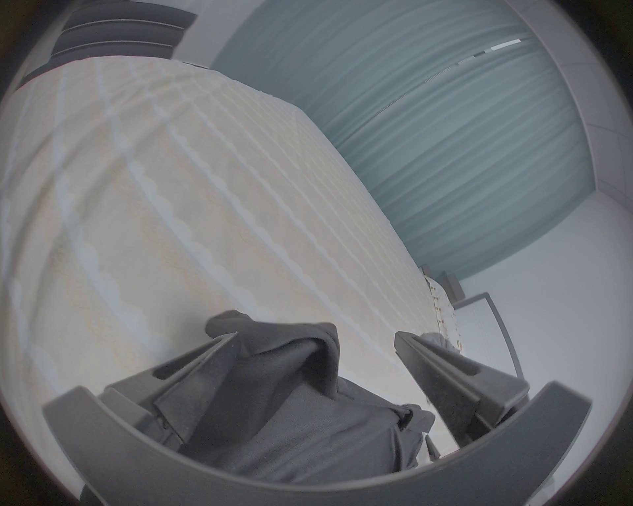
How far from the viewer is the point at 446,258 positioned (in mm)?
1370

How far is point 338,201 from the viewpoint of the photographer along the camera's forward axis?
458mm

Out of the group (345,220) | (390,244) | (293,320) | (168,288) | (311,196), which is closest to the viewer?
(168,288)

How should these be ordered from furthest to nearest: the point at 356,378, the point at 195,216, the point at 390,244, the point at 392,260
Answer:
the point at 390,244, the point at 392,260, the point at 356,378, the point at 195,216

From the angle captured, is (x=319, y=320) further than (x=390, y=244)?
No

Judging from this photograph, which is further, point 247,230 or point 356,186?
point 356,186

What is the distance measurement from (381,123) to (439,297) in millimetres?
1292

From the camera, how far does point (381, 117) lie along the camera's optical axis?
0.954 metres

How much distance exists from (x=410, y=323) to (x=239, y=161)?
23.14 inches

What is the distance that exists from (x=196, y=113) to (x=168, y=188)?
0.608ft

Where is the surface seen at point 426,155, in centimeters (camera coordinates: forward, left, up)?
(98.6, -79.1, 69.6)

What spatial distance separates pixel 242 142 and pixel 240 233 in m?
0.194

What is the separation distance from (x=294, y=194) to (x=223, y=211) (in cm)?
15.6

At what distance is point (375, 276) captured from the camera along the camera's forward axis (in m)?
0.404

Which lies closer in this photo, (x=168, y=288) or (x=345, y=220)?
(x=168, y=288)

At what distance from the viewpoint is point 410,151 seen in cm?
100.9

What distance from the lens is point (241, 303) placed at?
0.459 ft

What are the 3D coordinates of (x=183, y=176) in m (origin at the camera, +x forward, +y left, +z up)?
(0.144, 0.141, 0.082)

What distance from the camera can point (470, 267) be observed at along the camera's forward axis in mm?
1323

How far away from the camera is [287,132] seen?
1.484ft

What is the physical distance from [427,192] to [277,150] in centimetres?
123.3

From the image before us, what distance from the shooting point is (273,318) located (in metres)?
0.156

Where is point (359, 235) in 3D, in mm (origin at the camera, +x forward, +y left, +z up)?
(453, -118, 46)
